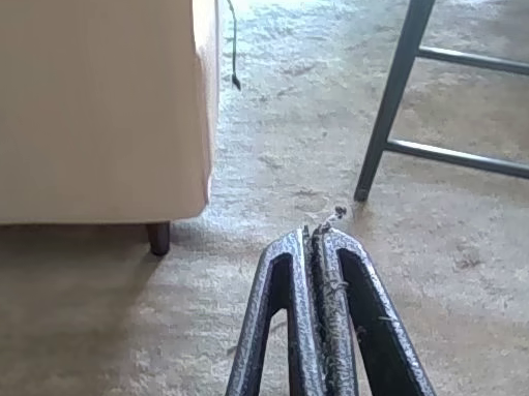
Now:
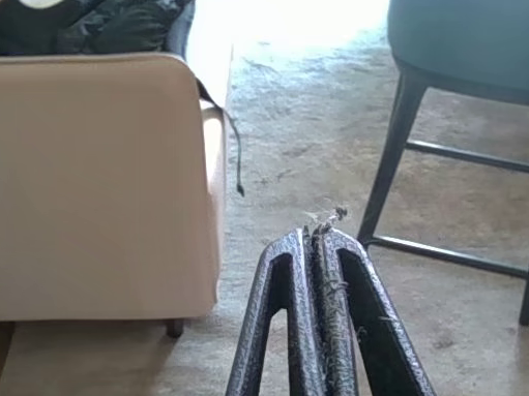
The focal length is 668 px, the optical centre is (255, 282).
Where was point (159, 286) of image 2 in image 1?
[140, 178]
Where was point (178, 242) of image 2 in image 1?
[161, 115]
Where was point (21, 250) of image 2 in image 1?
out of view
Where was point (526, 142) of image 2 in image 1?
out of view
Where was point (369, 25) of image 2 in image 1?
out of view
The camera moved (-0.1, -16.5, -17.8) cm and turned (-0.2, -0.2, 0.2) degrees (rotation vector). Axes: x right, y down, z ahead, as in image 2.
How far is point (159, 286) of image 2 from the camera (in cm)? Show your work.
In image 1: (140, 178)
Lens distortion: small
Without the rotation = (140, 178) rotated by (0.2, 0.2, -0.2) degrees = (142, 176)
Disparity in y = 176 - 286 = -110 px
Pixels from centre = 176 - 282 = -106 px
Depth = (focal length * move down - pixels from centre * move ahead) / disparity = (668 * (-16.5) - (-106) * (-17.8)) / (-110) = (-11022 - 1886.8) / (-110) = -12908.8 / (-110) = 117.4 cm
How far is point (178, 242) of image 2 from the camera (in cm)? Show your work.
In image 1: (161, 115)
Lens distortion: small
Without the rotation = (161, 115) rotated by (0.2, 0.2, -0.2) degrees = (163, 113)
Disparity in y = 113 - 242 = -129 px
Pixels from centre = 113 - 282 = -169 px
Depth = (focal length * move down - pixels from centre * move ahead) / disparity = (668 * (-16.5) - (-169) * (-17.8)) / (-129) = (-11022 - 3008.2) / (-129) = -14030.2 / (-129) = 108.8 cm
